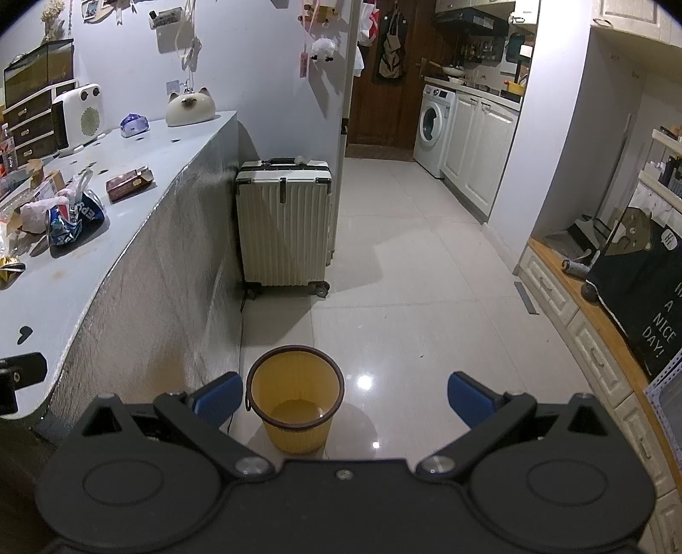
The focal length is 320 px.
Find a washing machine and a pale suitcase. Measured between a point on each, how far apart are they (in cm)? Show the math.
Washing machine: pixel (439, 102), depth: about 236.9 cm
Pale suitcase: pixel (282, 197), depth: about 106.3 cm
Difference across the image: about 173.0 cm
Depth difference = 236.9 - 106.3 = 130.6 cm
Distance = sqrt(difference across the image^2 + depth difference^2) = sqrt(173.0^2 + 130.6^2) = 216.8 cm
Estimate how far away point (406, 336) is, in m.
1.280
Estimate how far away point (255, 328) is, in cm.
122.4
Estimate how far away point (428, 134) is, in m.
2.651
